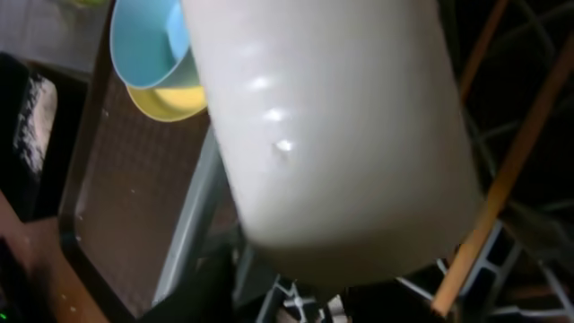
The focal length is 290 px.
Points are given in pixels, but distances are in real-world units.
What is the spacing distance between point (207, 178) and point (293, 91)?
0.206ft

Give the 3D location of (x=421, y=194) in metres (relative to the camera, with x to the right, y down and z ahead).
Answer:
(0.032, 0.008, 0.069)

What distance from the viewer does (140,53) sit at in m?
0.27

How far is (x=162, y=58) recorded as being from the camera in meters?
0.28

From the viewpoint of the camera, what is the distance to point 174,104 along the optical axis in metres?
0.27

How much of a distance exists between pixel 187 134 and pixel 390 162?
0.23m

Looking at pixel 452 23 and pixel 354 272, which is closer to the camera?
pixel 354 272

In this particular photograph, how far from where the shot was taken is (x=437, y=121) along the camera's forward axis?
0.228 feet

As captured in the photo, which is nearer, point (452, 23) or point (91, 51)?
point (452, 23)

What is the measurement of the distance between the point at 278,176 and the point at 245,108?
19 millimetres

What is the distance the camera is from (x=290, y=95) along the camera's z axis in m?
0.07

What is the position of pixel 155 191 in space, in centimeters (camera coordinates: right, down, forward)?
(-12.9, 3.1, 29.0)

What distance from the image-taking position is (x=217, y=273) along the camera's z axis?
0.07m

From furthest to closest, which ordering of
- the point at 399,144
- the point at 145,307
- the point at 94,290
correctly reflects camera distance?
1. the point at 94,290
2. the point at 145,307
3. the point at 399,144

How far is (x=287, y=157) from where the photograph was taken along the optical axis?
0.225 ft

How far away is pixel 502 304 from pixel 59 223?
0.46m

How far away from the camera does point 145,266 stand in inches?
11.51

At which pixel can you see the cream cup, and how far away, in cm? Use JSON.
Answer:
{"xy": [332, 135], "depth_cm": 6.6}
